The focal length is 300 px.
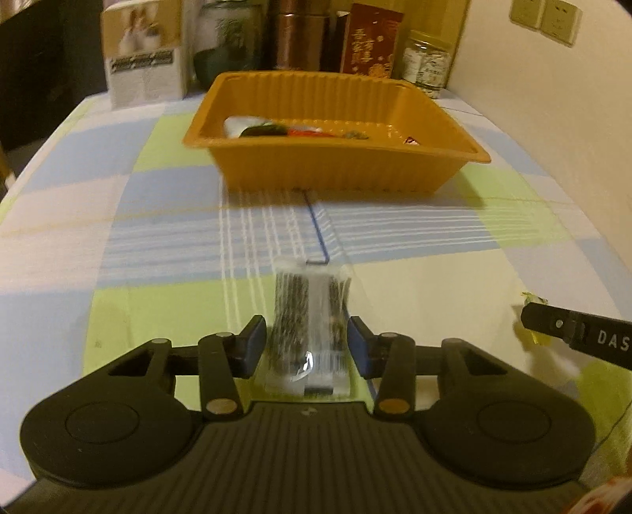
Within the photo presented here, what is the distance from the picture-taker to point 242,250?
0.707 ft

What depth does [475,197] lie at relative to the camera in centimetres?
29.7

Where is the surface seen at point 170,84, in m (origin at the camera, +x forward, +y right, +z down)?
(0.379, -0.221, -0.263)

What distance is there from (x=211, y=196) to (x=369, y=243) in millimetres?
144

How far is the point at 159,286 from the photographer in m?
0.184

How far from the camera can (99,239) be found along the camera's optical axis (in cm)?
20.3

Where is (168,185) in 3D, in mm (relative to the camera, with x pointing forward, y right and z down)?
(257, -135, -63)

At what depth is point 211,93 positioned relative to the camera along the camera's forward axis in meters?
0.270

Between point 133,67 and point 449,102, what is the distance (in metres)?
0.618

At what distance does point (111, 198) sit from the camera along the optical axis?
23.7 cm

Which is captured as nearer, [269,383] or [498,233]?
[269,383]

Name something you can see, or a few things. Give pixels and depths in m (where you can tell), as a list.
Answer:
- glass jar (229, 40)
- orange tray (336, 166): 0.240 m
- white box (144, 51): 0.322 m

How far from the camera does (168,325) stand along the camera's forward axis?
0.546 ft

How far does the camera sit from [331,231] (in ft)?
0.780

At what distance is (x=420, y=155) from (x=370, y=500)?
244 mm

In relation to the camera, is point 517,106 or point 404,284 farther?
point 517,106

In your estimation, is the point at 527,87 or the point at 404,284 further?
the point at 527,87

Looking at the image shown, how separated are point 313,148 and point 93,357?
0.215 metres
